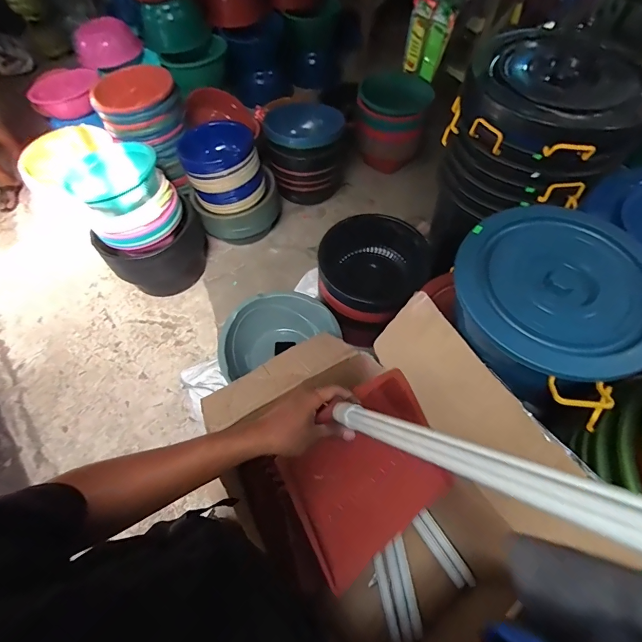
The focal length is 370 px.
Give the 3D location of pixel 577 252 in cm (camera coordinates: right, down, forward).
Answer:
(49.8, -13.3, 72.6)

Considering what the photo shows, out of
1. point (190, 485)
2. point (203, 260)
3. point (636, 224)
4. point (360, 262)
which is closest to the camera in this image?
point (190, 485)

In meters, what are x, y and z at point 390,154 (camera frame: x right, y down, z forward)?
(0.365, -0.873, 1.961)

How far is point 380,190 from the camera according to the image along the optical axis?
2.028 m

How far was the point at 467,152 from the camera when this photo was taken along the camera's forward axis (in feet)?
3.559

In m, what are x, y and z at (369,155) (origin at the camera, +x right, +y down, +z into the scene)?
(0.250, -0.850, 1.926)

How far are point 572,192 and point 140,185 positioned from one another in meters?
1.318

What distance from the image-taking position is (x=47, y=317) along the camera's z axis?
5.218ft

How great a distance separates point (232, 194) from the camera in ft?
5.200

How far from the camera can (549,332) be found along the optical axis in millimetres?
679

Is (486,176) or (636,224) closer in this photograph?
(636,224)

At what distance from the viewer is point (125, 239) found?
135.1cm

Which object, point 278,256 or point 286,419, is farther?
point 278,256

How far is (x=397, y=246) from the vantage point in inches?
54.27

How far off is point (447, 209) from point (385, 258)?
263mm

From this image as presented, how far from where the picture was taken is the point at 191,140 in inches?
61.15

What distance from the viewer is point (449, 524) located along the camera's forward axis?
109.5cm

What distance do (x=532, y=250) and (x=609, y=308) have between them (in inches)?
6.65

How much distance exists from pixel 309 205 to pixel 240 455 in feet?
5.340

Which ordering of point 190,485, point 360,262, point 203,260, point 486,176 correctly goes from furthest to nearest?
1. point 203,260
2. point 360,262
3. point 486,176
4. point 190,485

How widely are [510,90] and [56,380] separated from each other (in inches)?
71.04

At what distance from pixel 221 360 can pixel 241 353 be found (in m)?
0.113

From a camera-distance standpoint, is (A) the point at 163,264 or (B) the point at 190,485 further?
(A) the point at 163,264
